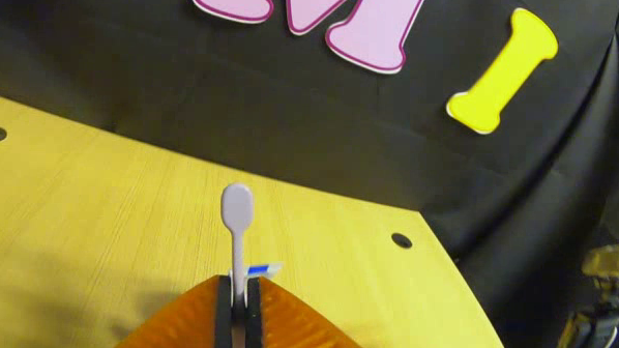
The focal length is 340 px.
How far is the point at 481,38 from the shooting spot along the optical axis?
0.51 metres

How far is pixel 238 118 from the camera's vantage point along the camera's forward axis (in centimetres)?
55.0

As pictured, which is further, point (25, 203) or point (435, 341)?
point (435, 341)

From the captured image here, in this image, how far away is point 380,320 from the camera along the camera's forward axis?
458 millimetres

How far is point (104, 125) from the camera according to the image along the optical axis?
1.694 ft

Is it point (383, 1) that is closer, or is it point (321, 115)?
point (383, 1)

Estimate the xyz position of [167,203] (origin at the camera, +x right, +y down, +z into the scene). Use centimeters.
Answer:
(-21.8, 5.7, 47.9)

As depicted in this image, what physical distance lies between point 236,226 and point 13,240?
354 mm

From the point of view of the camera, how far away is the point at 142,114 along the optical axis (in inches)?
20.19

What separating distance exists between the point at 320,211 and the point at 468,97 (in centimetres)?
39.0

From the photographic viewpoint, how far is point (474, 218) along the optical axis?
871mm

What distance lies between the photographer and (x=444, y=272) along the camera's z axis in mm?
633

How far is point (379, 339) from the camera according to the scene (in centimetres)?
42.2

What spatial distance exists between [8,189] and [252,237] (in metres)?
0.38

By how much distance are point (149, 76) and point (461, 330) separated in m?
0.74

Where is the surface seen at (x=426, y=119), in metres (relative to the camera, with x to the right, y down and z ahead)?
(0.233, -0.112, 0.614)

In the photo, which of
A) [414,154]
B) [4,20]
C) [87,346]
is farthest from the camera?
[414,154]

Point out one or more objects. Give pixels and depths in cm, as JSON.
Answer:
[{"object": "toothbrush", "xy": [237, 222], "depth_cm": 13.7}]
